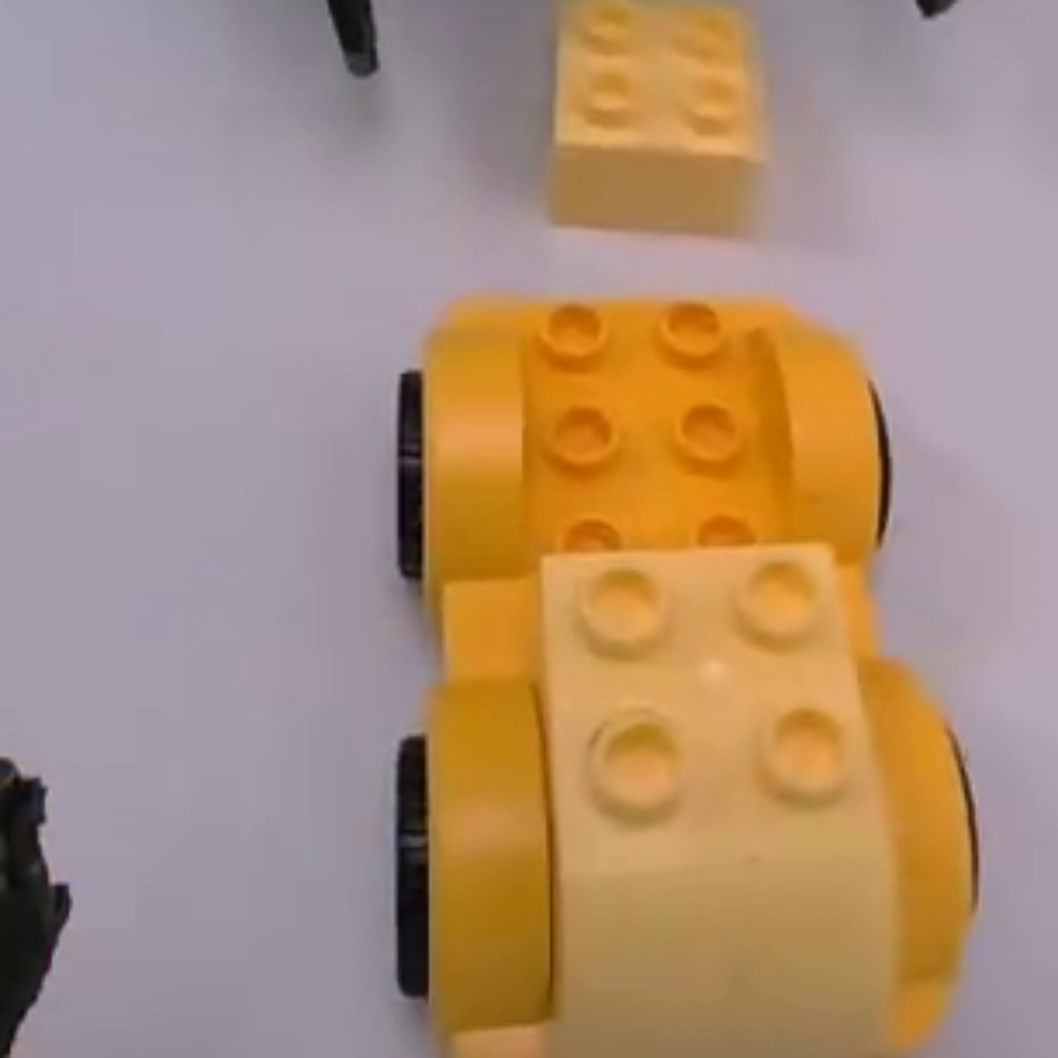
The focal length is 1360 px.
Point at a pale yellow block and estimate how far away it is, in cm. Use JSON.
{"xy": [724, 845], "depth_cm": 12.8}
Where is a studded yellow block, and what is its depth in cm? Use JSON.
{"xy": [662, 84], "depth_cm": 21.6}
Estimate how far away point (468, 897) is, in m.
0.130
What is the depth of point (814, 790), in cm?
12.9
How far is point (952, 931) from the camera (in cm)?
14.0
